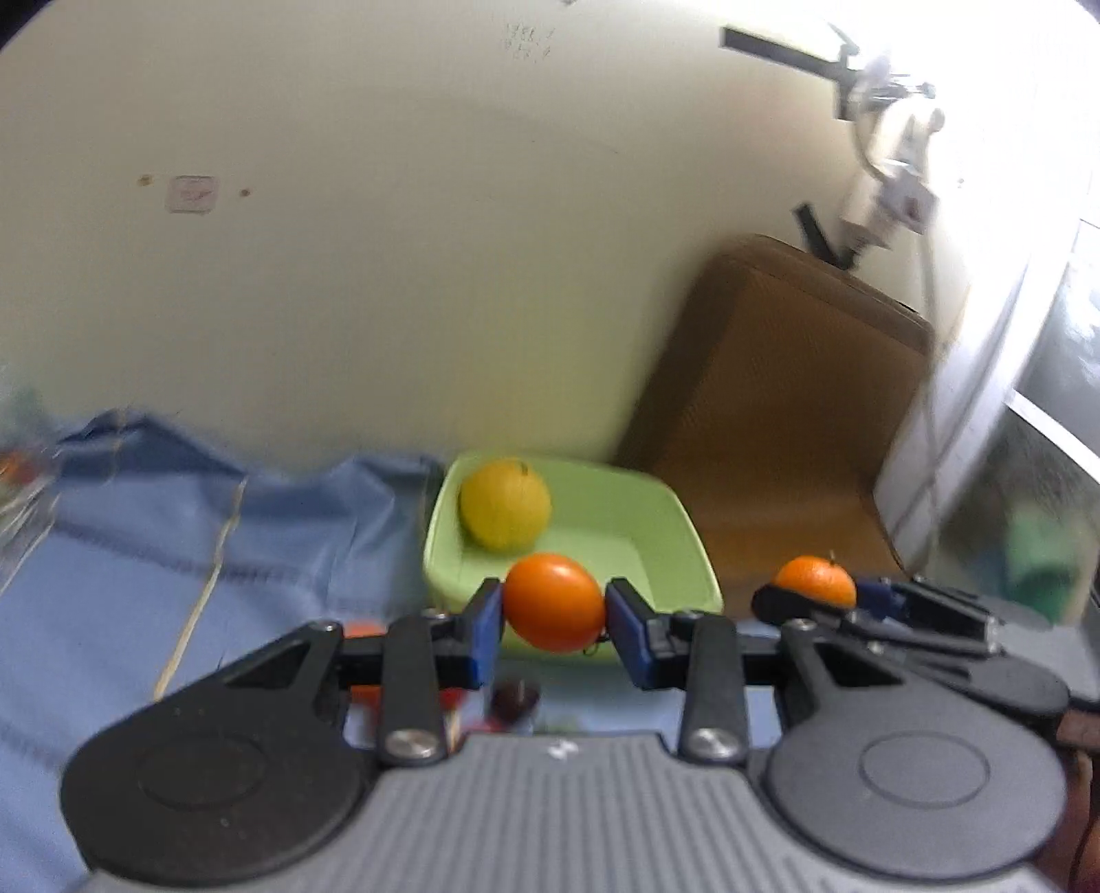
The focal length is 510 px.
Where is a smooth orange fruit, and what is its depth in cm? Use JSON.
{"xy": [555, 602], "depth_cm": 14.0}
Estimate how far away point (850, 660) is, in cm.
7.6
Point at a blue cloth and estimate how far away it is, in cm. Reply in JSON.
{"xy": [137, 564], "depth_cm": 23.6}
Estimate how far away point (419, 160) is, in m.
0.259
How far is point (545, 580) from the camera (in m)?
0.143
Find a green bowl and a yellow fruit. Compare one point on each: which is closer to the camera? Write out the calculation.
Green bowl: at (646, 543), depth ~ 39.5 cm
Yellow fruit: at (504, 503), depth ~ 33.7 cm
Depths: 33.7 < 39.5
Answer: yellow fruit
